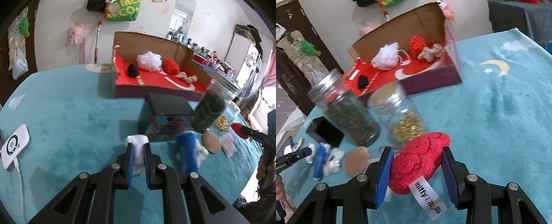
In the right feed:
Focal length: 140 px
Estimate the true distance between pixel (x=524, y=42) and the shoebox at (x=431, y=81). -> around 25.6 centimetres
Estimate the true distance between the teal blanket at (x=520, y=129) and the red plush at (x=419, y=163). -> around 11.8 centimetres
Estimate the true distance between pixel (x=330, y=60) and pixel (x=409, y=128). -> around 184.0 centimetres
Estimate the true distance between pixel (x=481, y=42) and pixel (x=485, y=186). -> around 37.2 centimetres
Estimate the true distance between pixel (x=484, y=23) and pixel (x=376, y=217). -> around 142.0 centimetres
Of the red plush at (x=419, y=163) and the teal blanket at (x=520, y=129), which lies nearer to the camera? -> the red plush
